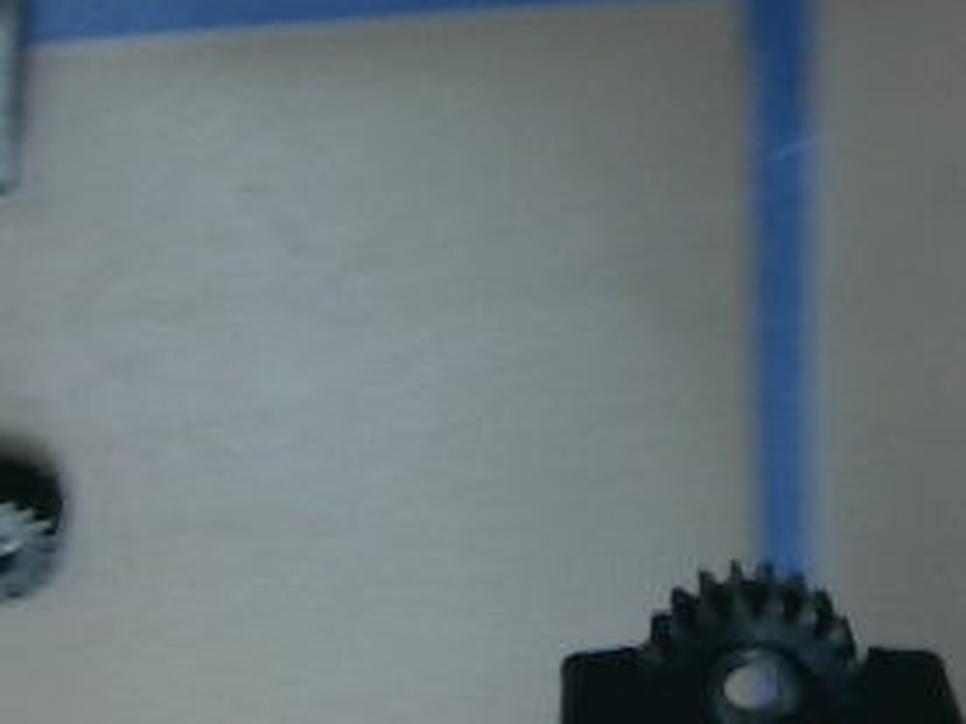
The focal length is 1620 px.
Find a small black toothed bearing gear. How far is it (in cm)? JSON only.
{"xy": [750, 655], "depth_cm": 15.2}
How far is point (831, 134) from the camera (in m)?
0.23
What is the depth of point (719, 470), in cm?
24.4
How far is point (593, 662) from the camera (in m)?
0.15
